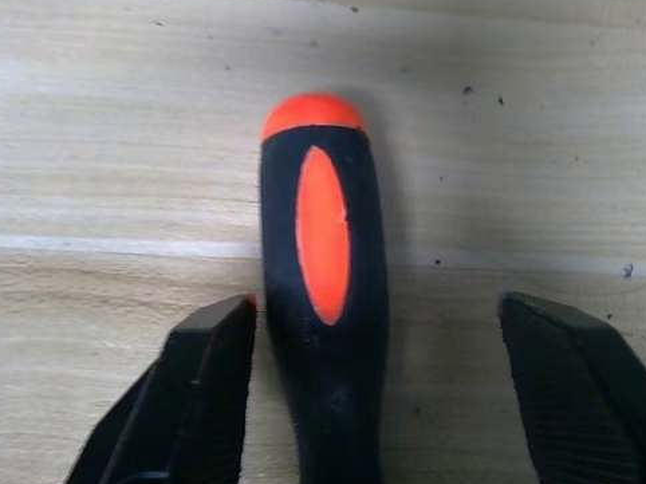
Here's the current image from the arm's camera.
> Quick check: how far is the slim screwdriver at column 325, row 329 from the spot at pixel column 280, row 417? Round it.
3 cm
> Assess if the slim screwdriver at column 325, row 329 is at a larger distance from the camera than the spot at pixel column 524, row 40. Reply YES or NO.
NO
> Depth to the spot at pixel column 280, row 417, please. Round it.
11 cm
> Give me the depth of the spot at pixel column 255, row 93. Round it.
13 cm
